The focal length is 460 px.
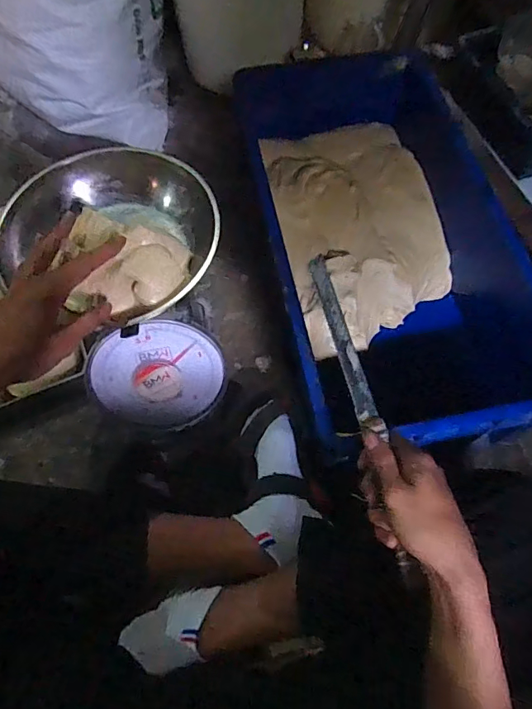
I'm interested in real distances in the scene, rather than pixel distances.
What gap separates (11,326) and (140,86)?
2.403ft

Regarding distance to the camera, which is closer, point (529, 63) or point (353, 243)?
point (353, 243)

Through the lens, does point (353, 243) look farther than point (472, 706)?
Yes

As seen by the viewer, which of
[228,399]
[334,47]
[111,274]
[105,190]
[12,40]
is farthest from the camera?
[334,47]

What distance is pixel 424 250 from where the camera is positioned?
751mm

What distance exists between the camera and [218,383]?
2.202 feet

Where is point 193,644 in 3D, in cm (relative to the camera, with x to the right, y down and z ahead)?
(-8.0, 32.2, 51.3)

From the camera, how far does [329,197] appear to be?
0.768 metres

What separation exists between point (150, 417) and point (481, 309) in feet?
1.740

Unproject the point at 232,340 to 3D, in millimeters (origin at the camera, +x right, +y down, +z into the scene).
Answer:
(-56, -23, 780)

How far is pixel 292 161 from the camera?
0.815 meters

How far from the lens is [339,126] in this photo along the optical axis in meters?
0.849

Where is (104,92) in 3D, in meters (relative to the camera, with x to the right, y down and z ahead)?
(-0.308, -0.499, 0.883)

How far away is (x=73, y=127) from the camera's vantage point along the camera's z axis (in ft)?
3.070

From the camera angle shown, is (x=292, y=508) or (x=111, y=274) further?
(x=292, y=508)

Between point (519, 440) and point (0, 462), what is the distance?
0.780 metres

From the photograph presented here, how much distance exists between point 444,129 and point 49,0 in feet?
2.216

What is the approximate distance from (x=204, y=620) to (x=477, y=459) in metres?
0.443

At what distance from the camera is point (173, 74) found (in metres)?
0.999

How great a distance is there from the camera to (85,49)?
815 mm

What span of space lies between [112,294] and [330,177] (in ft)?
1.557

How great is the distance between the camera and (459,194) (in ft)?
2.466

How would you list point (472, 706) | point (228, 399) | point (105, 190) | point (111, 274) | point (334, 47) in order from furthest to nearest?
point (334, 47)
point (228, 399)
point (105, 190)
point (111, 274)
point (472, 706)
